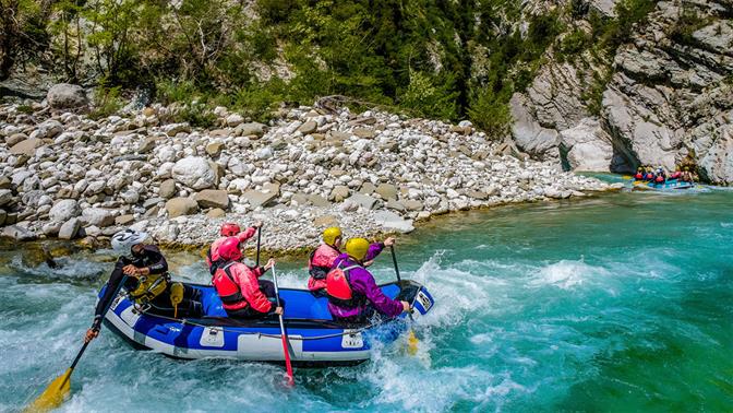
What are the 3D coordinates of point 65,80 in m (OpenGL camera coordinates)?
(-11.52, 4.83, -16.95)

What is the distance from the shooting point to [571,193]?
46.0 feet

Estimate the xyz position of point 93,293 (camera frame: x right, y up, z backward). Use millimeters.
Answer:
(-4366, -1386, -7066)

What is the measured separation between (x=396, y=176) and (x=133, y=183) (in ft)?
21.8

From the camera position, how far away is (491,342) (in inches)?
223

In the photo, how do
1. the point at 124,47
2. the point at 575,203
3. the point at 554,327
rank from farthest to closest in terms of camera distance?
the point at 124,47 → the point at 575,203 → the point at 554,327

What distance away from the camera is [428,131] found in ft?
51.6

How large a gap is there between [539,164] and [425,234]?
8.76 m

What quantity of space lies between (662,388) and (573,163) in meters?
20.8

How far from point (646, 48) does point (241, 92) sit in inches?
726

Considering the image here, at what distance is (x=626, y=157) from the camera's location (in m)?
21.1

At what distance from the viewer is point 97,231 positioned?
9242mm

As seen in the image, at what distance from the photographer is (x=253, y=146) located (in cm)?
1256

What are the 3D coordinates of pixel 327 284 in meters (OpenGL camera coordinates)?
(-0.45, -0.91, -5.16)

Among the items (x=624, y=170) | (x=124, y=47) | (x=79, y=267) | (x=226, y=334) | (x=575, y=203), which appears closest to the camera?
(x=226, y=334)

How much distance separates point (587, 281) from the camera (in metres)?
7.29

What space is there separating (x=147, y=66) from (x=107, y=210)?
1082 cm

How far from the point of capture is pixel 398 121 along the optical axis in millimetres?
15922

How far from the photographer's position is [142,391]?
15.6 ft

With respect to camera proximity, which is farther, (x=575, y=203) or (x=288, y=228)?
(x=575, y=203)

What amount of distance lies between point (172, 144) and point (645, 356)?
1165 centimetres

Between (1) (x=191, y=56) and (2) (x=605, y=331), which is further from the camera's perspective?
(1) (x=191, y=56)

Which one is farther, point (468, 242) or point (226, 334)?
point (468, 242)
